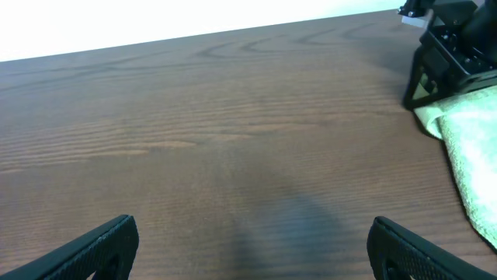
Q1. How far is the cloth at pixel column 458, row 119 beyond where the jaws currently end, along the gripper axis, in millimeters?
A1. 198 millimeters.

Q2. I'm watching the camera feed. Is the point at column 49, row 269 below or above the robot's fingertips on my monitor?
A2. Below.

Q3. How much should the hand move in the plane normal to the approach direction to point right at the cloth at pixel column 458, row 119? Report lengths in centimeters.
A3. 23.9 centimeters to the right, 3.2 centimeters down.

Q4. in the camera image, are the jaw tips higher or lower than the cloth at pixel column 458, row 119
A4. Lower.

